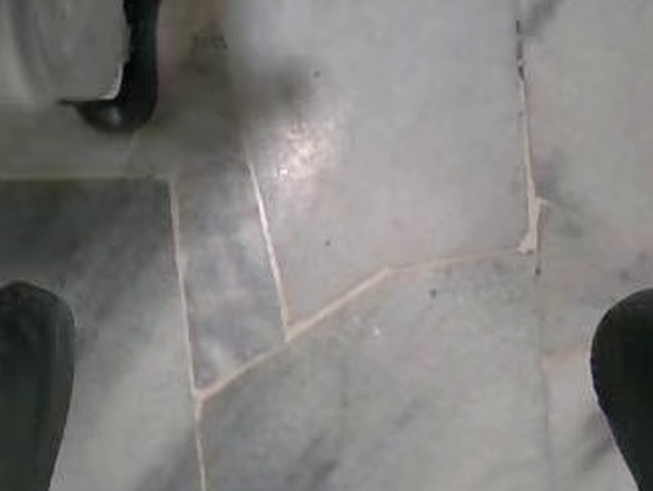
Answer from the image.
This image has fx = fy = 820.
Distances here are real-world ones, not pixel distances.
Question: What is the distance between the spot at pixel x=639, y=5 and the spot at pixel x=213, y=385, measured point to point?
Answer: 41.9cm

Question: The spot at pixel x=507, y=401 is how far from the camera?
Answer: 65.2cm

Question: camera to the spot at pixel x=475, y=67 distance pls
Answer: 59.9cm

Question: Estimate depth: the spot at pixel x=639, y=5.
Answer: 60.4cm

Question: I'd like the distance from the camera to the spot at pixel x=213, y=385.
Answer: 62.6cm

